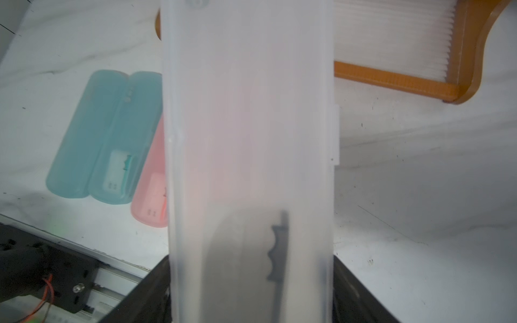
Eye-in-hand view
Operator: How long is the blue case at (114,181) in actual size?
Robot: 224 mm.
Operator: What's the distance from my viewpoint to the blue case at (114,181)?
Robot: 297 mm.
